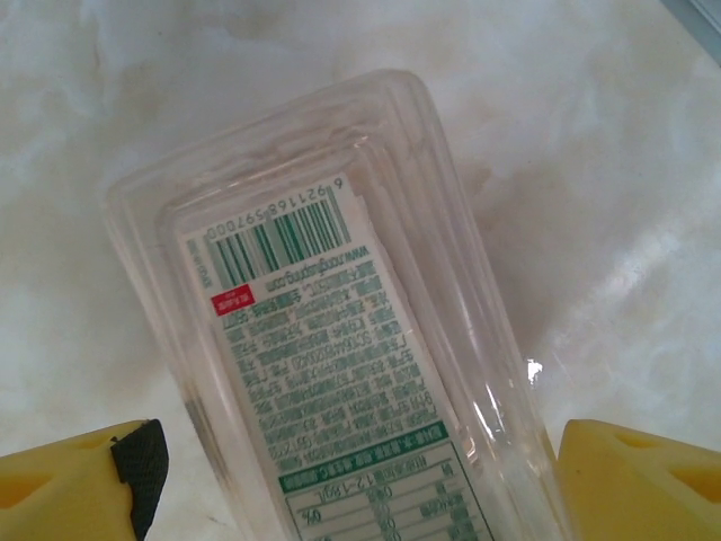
Q1. Report the depth value at point (362,170). In metres, please. No need to be exact.
A1. 0.12

Q2. If I'm looking through this camera, how far away is point (497,233)? In metres, please. No need to be exact.
A2. 0.12

Q3. depth from camera for point (135,120)
In metres, please. No need to be exact.
A3. 0.12

Q4. What's the depth to point (183,357)? In metres, please. No need to be exact.
A4. 0.12

